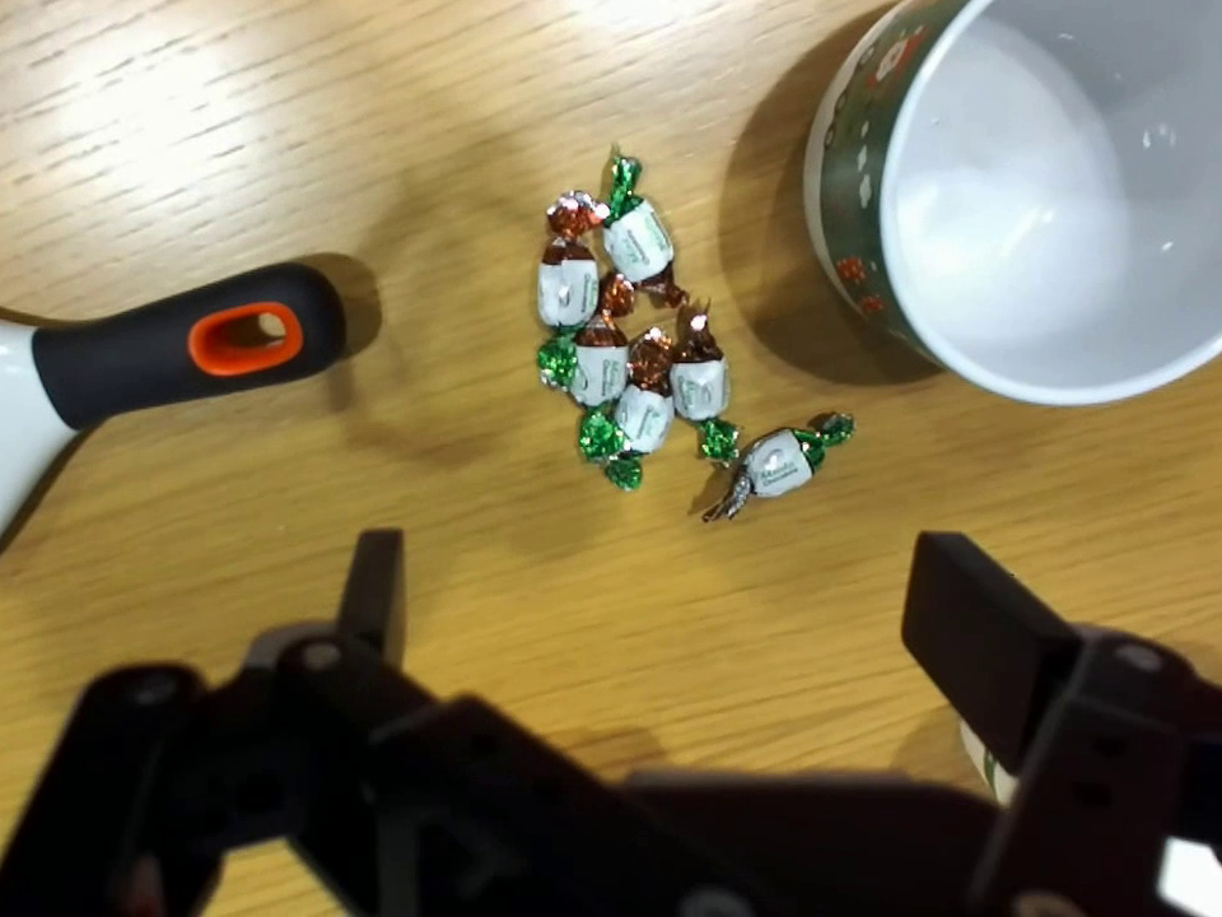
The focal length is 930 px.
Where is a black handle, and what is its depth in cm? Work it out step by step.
Location: (162, 354)
Endpoints: (45, 388), (342, 306)
Apparent size = √((342 - 45)² + (388 - 306)²) = 308 px
Real size ≈ 10.1 cm
Distance from the camera = focal length · real size / apparent size = 930 · 10.1 / 308 = 30.5 cm
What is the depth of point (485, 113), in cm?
30.1
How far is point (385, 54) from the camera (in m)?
0.295
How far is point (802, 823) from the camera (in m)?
0.090
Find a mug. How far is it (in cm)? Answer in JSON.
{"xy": [1045, 163], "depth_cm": 30.5}
